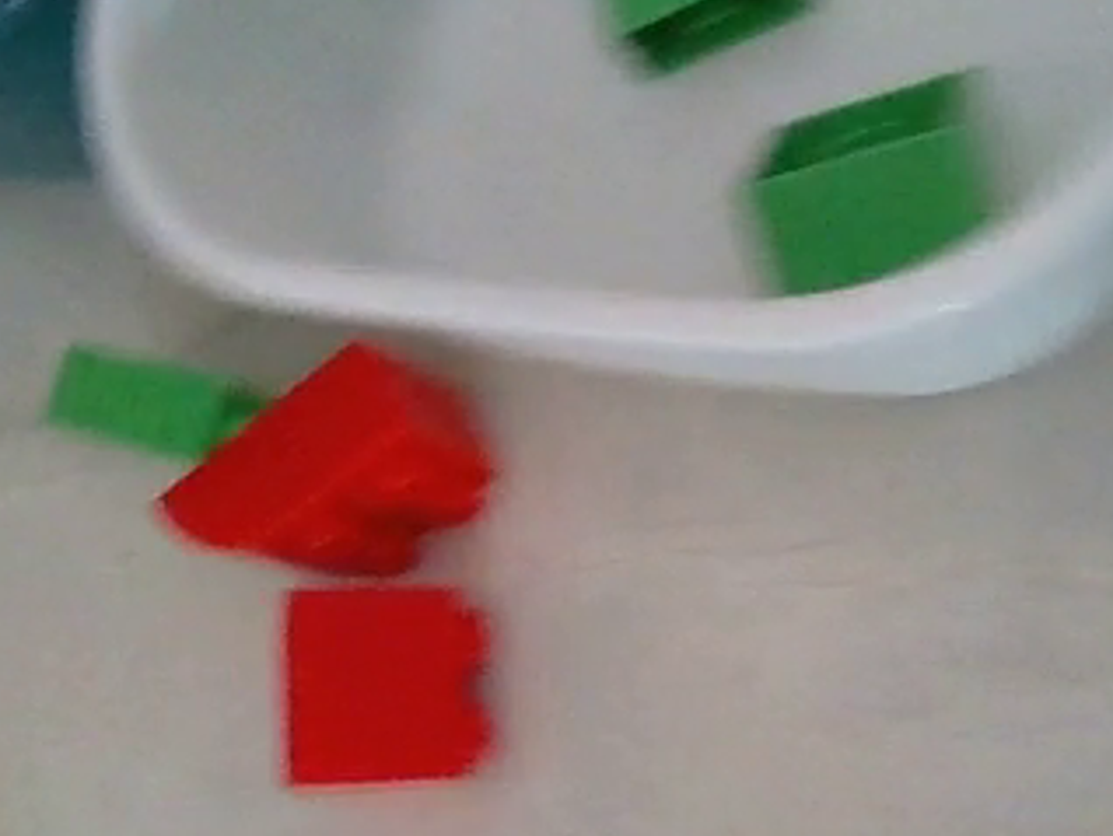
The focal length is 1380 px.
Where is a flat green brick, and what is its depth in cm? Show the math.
Pixel: (152, 400)
Opposite edges: (144, 450), (168, 363)
Apparent span = √((168 - 144)² + (450 - 363)²) = 90 px
True span ≈ 1.6 cm
Distance from the camera = focal length × true span / apparent span = 1380 × 1.6 / 90 = 24.5 cm
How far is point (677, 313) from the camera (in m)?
0.156
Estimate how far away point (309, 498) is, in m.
0.218
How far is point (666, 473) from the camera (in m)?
0.228
